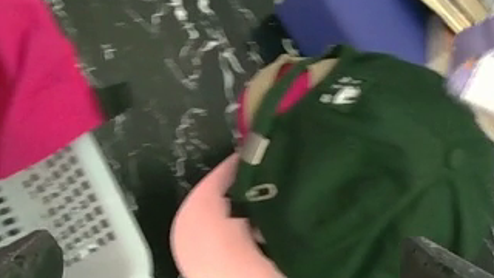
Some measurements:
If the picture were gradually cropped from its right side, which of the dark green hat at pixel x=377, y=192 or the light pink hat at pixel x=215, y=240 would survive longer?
the light pink hat
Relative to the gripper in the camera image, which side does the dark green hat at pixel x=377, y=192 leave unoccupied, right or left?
left
